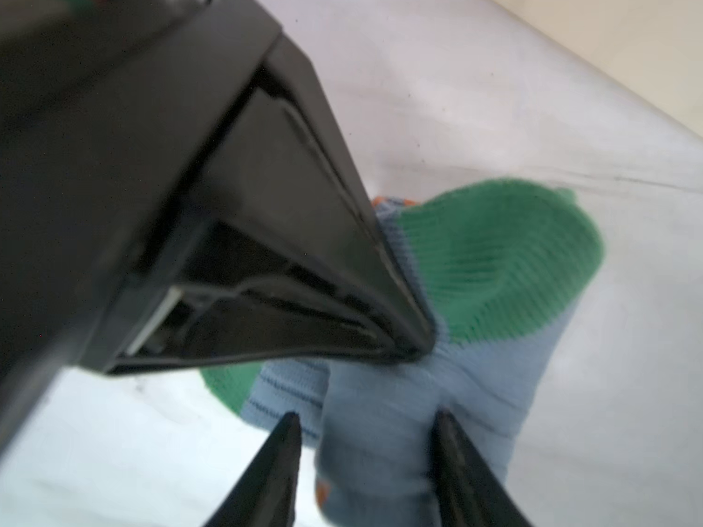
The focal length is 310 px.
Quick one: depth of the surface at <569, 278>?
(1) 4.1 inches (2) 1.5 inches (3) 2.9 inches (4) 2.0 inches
(3)
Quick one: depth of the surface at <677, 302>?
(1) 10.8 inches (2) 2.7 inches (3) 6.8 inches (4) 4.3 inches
(4)
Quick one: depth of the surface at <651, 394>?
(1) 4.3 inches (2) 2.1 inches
(1)
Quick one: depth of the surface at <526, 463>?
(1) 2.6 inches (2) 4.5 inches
(2)
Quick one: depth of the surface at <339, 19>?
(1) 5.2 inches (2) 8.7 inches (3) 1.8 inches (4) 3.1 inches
(1)
